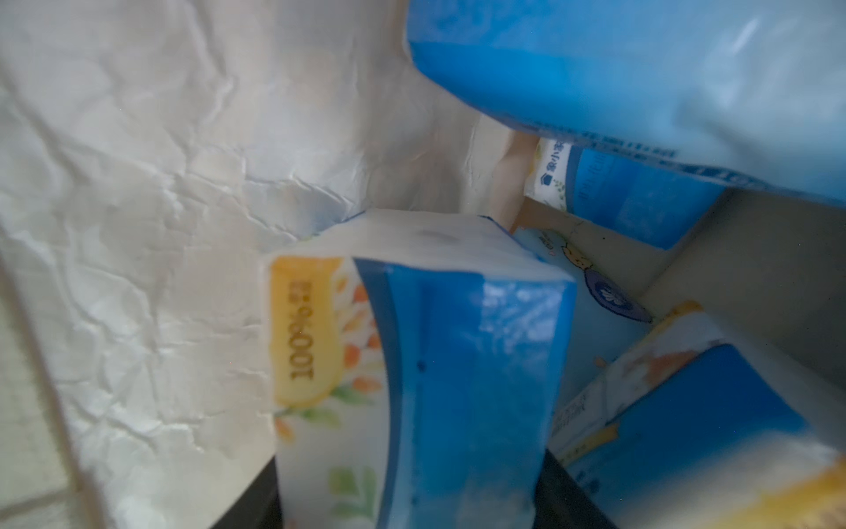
Which way is the blue-white pack @ (703, 89), left or right of the gripper jaws?
Right.
